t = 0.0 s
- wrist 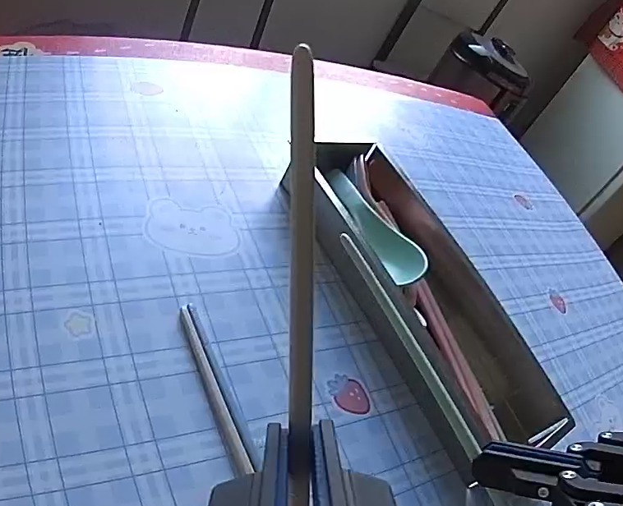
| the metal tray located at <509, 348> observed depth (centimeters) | 35.3 |
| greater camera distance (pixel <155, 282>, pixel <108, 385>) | pixel <155, 282> |
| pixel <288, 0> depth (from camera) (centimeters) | 128.4 |
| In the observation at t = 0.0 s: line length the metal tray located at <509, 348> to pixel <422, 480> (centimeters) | 12.6 |
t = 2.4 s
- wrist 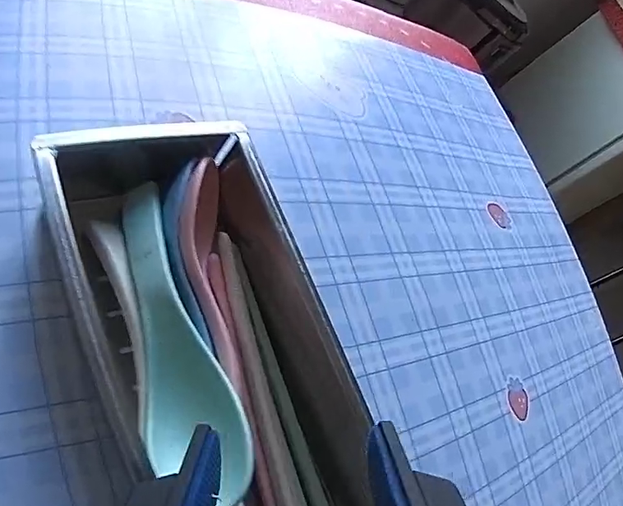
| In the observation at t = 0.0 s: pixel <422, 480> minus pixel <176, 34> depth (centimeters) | -92.3 |
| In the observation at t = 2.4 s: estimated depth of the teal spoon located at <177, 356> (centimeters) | 17.3 |
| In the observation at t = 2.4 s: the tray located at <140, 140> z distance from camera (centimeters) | 19.6 |
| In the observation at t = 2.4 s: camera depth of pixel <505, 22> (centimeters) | 106.2 |
